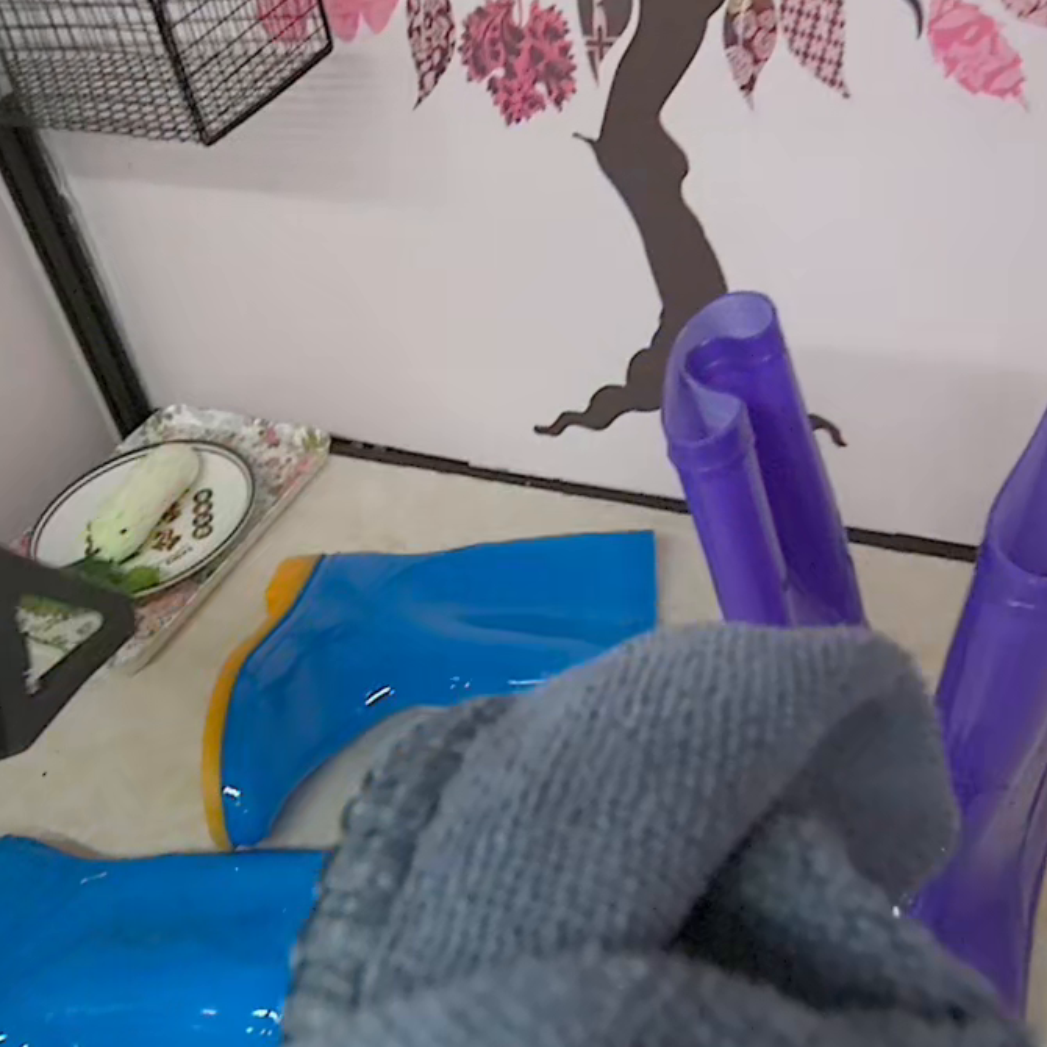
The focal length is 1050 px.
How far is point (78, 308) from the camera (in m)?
1.035
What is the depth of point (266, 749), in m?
0.658
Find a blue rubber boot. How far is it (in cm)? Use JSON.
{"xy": [385, 633], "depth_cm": 72.9}
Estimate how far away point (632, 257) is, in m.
0.778
